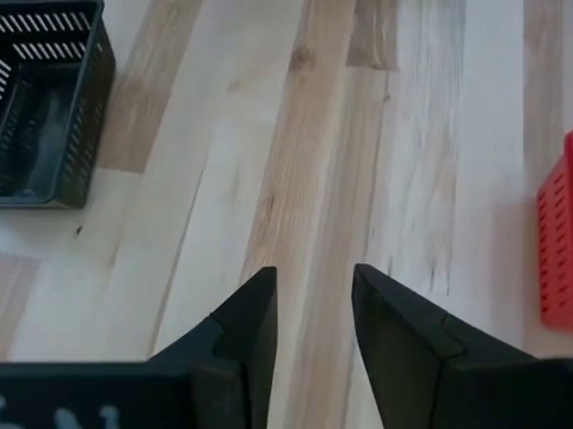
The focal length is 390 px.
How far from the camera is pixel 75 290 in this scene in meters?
0.256

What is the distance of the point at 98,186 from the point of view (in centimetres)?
28.2

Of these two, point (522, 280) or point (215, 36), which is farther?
point (215, 36)

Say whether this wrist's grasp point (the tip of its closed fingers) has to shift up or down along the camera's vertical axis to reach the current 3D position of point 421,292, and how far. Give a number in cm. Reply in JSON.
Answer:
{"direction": "down", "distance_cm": 2.9}

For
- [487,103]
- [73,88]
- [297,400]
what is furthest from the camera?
[73,88]

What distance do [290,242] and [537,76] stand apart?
22.4 centimetres

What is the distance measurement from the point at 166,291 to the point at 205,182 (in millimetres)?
80

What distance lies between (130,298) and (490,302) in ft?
0.748

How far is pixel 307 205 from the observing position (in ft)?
0.881

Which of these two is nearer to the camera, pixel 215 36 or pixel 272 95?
pixel 272 95

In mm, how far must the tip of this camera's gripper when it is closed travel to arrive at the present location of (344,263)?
147

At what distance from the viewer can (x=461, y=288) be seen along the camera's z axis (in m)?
0.244

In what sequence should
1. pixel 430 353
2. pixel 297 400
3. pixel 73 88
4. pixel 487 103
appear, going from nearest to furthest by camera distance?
1. pixel 430 353
2. pixel 297 400
3. pixel 487 103
4. pixel 73 88

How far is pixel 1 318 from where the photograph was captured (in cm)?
25.2

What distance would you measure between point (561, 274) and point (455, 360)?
0.626 ft

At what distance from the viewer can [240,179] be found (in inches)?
10.94

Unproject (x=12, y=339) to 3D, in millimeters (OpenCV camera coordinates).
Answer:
(-179, 82, 247)

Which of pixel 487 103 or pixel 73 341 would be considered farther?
pixel 487 103

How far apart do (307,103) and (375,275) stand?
8.76 inches

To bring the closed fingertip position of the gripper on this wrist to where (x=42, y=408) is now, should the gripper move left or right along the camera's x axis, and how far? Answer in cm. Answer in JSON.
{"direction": "left", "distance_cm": 3.1}

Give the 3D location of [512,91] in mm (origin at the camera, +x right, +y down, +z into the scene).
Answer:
(167, -92, 290)

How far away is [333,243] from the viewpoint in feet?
0.847

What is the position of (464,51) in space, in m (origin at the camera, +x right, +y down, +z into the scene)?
(0.139, -0.127, 0.305)

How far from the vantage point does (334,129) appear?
0.288m

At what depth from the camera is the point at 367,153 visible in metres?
0.279

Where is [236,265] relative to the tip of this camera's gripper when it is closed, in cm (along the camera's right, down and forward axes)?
(-4.1, 1.4, 14.7)

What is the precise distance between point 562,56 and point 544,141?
0.255 ft
